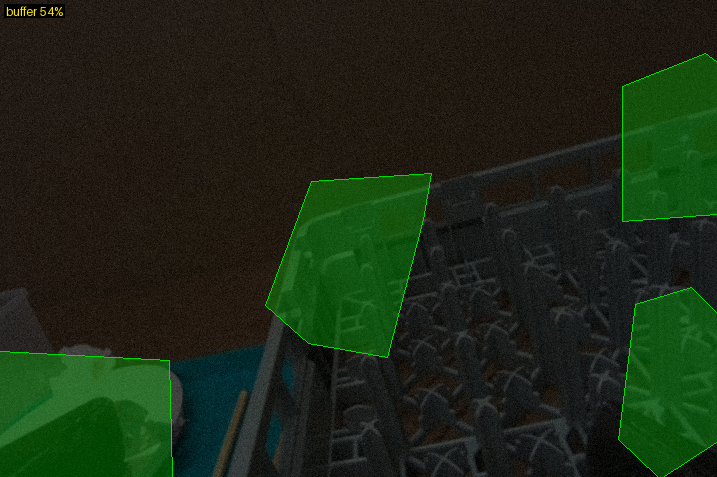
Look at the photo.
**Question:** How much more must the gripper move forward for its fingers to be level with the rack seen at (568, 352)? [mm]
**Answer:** Approximately 145 millimetres.

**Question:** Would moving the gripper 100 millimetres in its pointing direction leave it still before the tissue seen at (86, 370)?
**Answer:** yep

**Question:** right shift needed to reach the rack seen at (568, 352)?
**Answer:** yep

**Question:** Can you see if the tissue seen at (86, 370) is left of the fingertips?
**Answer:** yep

